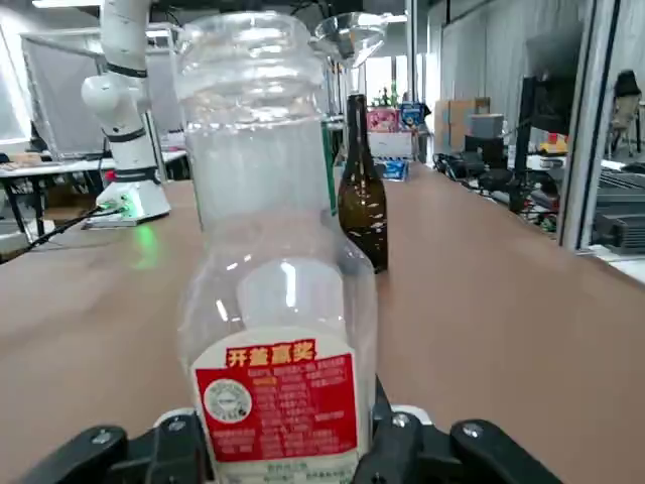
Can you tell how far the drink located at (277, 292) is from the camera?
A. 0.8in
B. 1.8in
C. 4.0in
C
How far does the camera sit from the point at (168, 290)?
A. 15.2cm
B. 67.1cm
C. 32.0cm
B
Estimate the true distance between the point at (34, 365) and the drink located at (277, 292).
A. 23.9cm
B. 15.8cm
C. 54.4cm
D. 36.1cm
C
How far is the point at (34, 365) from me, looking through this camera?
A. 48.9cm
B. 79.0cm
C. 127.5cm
A
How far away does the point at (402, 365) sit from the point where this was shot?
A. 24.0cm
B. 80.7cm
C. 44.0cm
C
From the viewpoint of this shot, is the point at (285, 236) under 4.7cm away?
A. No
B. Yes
A
